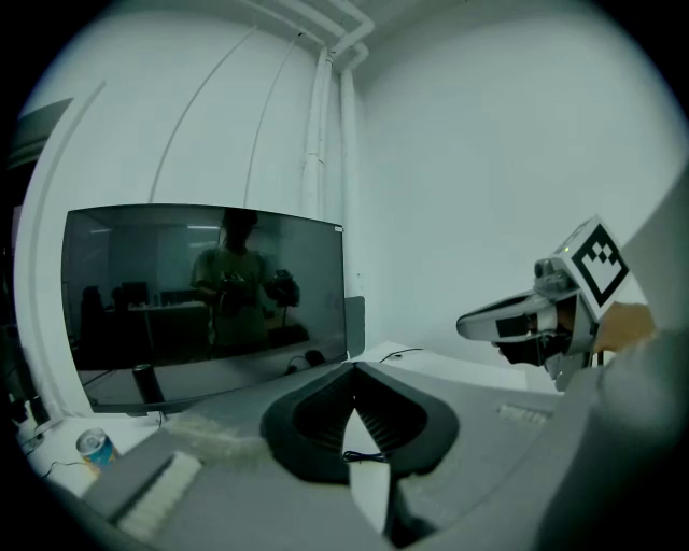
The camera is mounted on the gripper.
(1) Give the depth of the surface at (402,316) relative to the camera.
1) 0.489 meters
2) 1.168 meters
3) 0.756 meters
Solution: 3
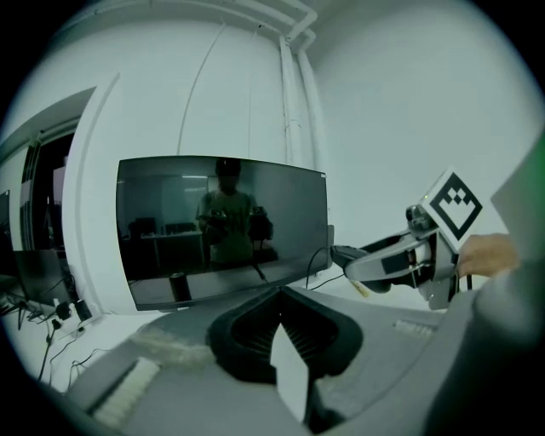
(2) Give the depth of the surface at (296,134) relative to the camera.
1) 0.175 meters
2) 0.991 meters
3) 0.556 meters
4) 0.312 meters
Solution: 3
